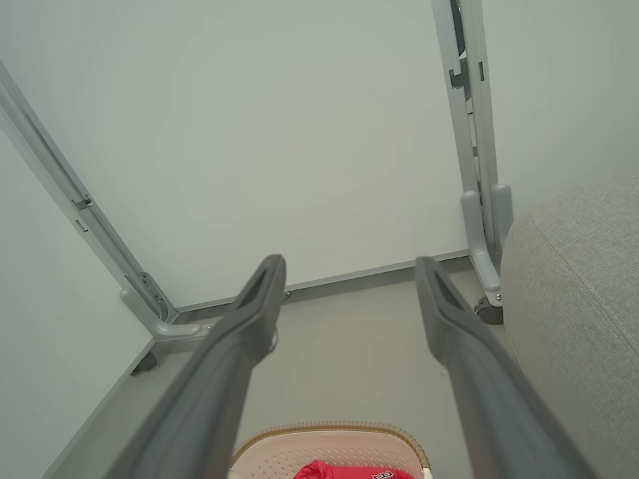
(1) Given pixel (29, 451) and pixel (26, 237), return the one farther from the camera. Use a full sentence.
Solution: Of pixel (29, 451) and pixel (26, 237), the one farther from the camera is pixel (26, 237).
(2) Give me the range from the camera to pixel (371, 47). Tell me briefly.
Solution: The depth at pixel (371, 47) is 696 mm.
(3) Is pixel (200, 93) set back farther from the camera than pixel (358, 22)? Reply YES or NO.
Solution: YES.
